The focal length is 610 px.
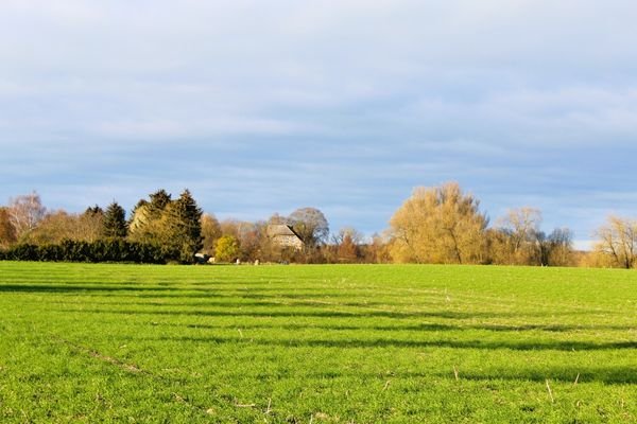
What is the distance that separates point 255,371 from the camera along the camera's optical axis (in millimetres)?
9688

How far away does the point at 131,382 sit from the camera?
8.77m

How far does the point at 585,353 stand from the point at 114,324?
36.0ft

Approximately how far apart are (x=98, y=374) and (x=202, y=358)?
1.95 m

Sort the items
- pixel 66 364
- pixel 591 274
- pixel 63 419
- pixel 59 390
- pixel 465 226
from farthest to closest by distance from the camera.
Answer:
1. pixel 465 226
2. pixel 591 274
3. pixel 66 364
4. pixel 59 390
5. pixel 63 419

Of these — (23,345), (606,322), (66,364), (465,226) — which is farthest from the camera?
(465,226)

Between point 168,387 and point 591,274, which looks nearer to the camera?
point 168,387

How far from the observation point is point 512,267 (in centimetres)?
5538

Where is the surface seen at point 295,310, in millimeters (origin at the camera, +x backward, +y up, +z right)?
(-20062, -3252, -756)

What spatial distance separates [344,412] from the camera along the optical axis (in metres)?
7.34

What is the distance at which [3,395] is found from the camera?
26.0 ft

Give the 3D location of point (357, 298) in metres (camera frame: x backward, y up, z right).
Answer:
(-25.53, -3.65, 1.63)

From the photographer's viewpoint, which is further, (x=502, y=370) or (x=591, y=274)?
(x=591, y=274)

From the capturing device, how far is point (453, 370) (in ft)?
33.1

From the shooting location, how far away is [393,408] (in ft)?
24.9

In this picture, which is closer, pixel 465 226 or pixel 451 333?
pixel 451 333

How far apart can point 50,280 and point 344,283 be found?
16.4 m

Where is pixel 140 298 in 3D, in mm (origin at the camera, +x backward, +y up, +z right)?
(-23047, -3291, -6764)

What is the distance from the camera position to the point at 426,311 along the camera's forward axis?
20859mm

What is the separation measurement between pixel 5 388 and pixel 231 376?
3.12 metres

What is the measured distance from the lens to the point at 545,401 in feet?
26.8

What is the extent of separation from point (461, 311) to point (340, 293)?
8.10m

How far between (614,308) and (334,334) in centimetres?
1431
